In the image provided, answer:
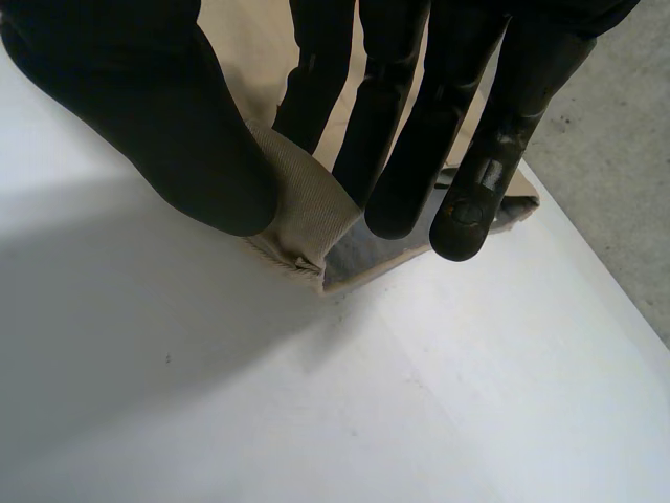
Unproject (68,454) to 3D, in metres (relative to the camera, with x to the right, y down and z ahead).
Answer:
(-0.062, 0.049, 0.097)

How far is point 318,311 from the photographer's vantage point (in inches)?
6.81

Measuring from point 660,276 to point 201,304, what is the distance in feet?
2.201

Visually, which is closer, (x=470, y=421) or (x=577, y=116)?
(x=470, y=421)

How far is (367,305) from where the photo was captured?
0.644 feet

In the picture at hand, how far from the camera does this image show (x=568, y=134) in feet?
1.959

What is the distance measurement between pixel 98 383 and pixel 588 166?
67.0 centimetres

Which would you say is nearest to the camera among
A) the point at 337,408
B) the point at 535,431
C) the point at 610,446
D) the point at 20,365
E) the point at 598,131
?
the point at 20,365

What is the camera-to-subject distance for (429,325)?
0.220 metres

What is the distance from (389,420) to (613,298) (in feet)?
1.662

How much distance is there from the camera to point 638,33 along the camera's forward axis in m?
0.527

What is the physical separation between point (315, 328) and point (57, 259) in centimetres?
9.3

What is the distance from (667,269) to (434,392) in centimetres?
56.5

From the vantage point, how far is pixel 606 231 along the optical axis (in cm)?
60.0

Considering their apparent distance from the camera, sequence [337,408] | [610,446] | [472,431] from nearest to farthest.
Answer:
[337,408] → [472,431] → [610,446]

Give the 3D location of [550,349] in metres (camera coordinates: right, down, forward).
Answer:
(0.164, 0.076, 0.307)

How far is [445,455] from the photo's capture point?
0.177 m

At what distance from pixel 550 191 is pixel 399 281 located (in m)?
0.513

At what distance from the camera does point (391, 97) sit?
0.138 metres

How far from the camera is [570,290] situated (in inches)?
16.55

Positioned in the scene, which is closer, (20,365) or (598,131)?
(20,365)

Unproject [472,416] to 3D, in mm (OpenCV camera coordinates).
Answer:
(70, 83, 203)

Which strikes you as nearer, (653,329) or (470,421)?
(470,421)
